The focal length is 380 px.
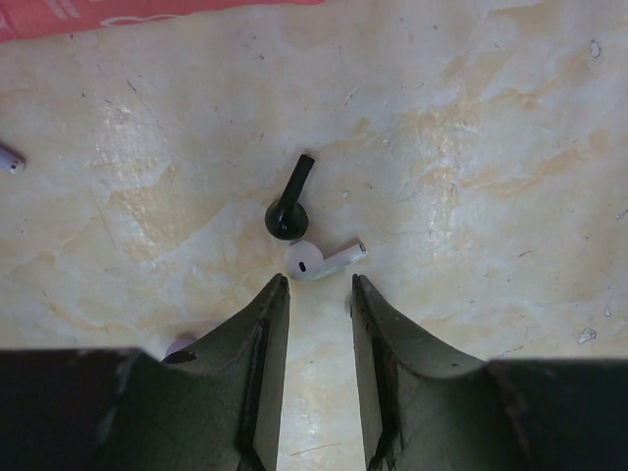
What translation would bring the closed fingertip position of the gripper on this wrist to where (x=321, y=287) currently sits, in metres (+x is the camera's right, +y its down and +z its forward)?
(0.000, 0.003, 0.015)

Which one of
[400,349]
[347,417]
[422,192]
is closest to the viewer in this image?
[400,349]

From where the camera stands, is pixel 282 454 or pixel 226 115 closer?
pixel 226 115

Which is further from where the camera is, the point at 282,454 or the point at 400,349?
the point at 282,454

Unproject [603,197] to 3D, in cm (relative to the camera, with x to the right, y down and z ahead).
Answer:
(11.8, -1.6, 15.7)

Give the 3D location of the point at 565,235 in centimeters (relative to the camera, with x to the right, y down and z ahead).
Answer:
(10.6, 0.0, 16.3)

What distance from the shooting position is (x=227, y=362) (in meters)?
0.070

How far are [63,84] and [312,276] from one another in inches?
4.39

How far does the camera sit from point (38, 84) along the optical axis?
0.128m

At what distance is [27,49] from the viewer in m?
0.123

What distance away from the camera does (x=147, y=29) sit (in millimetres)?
124

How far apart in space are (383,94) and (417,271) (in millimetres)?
74

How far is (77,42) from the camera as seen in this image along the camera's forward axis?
124mm

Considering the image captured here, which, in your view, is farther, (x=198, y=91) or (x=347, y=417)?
(x=347, y=417)

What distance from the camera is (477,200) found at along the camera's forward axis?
154 mm

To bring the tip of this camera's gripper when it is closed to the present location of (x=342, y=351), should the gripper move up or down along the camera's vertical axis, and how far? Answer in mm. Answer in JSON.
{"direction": "down", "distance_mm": 35}

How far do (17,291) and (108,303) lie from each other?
36 mm

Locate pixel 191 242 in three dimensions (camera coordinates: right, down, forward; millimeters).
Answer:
(-51, 3, 153)

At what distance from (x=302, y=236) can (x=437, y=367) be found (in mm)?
95

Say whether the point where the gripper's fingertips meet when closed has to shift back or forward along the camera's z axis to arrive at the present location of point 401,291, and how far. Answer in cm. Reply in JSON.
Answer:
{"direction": "forward", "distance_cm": 1.9}

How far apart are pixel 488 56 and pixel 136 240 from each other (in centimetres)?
14.8

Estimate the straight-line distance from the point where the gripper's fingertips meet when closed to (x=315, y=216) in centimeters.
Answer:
2.7

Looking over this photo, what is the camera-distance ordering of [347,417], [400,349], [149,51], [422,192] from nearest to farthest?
[400,349] → [149,51] → [422,192] → [347,417]

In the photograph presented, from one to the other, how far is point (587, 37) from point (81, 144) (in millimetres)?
183

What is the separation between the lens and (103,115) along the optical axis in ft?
0.435

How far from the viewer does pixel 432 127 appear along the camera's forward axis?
14.2 centimetres

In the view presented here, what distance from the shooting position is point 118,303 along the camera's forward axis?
16.1cm
